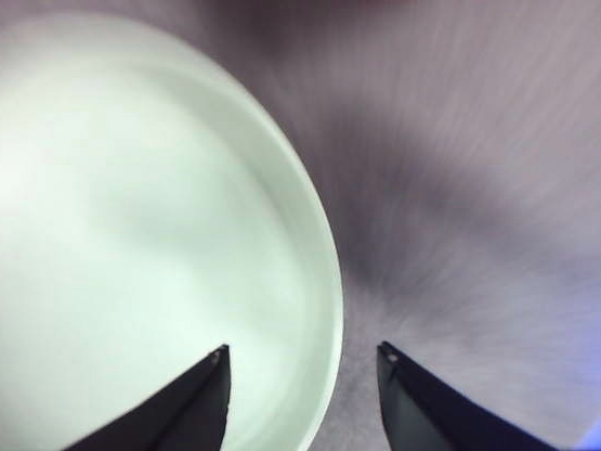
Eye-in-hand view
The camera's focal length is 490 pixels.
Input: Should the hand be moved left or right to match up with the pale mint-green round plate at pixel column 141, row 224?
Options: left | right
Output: left
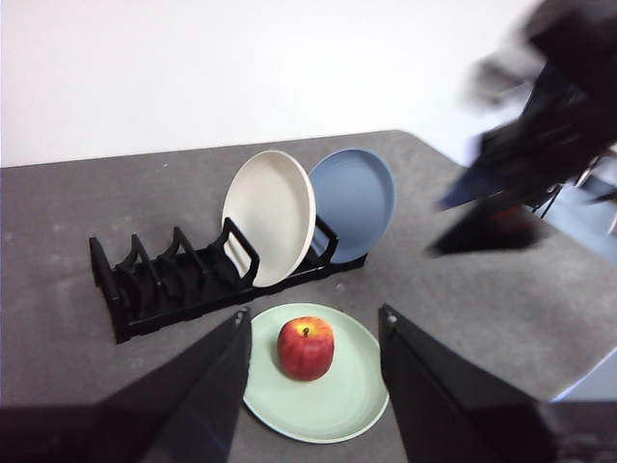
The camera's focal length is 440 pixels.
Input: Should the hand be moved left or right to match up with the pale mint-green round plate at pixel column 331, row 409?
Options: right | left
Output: right
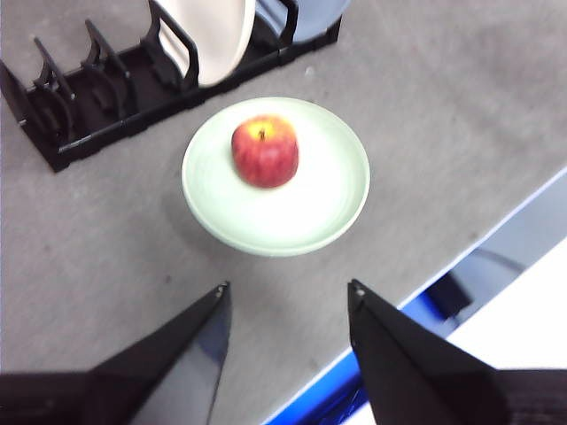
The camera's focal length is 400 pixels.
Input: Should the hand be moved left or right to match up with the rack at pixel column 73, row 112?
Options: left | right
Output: left
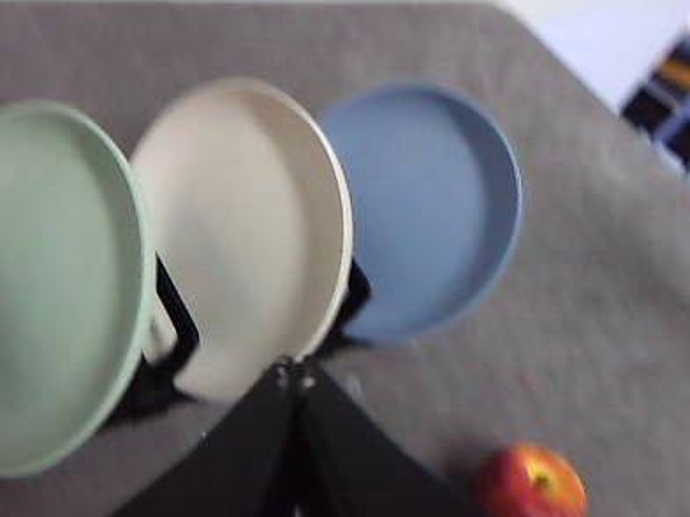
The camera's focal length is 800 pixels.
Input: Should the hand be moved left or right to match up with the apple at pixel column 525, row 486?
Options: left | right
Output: right
